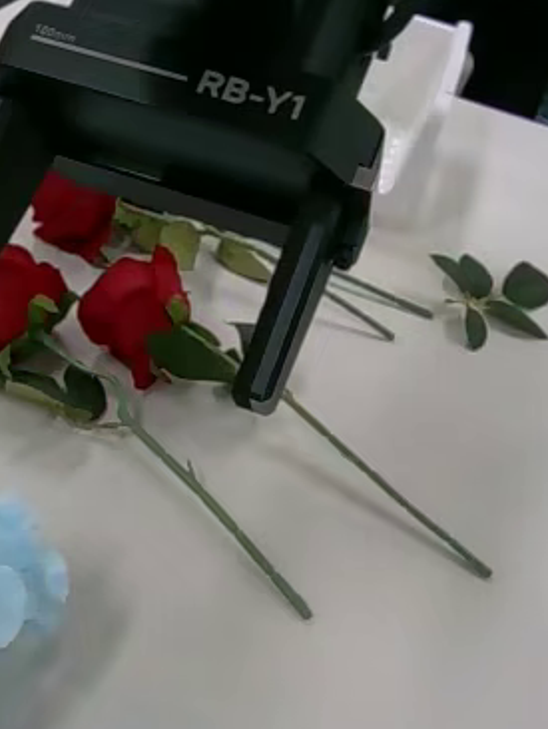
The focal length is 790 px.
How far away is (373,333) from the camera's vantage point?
633mm

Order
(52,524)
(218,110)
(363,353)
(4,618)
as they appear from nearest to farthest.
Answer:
(218,110)
(4,618)
(52,524)
(363,353)

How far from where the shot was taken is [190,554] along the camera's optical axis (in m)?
0.45

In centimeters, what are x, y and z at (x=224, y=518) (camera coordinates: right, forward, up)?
(-3.0, 46.5, -9.3)

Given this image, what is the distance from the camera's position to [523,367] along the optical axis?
2.103ft

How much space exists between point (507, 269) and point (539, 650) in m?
0.39

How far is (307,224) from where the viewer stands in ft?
0.77

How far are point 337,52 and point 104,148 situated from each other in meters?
0.08

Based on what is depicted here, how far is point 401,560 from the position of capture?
47.5cm

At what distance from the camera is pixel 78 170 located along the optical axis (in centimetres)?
26.4

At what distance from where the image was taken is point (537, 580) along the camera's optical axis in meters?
0.49

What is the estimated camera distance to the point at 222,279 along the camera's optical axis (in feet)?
2.11

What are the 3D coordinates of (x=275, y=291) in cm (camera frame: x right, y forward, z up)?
(0.0, 23.9, 2.2)

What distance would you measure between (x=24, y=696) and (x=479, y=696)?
9.39 inches

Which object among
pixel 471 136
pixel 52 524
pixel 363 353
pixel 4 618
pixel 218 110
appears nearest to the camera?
pixel 218 110

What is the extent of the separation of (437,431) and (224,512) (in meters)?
0.18

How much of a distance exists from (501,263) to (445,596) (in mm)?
386

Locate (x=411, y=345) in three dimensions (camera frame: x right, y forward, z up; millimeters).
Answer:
(109, 631, 15)

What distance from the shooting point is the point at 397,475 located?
526 mm

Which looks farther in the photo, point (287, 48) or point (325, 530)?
point (325, 530)

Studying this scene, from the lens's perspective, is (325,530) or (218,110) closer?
(218,110)

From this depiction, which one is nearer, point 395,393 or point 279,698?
point 279,698

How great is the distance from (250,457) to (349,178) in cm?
30.4
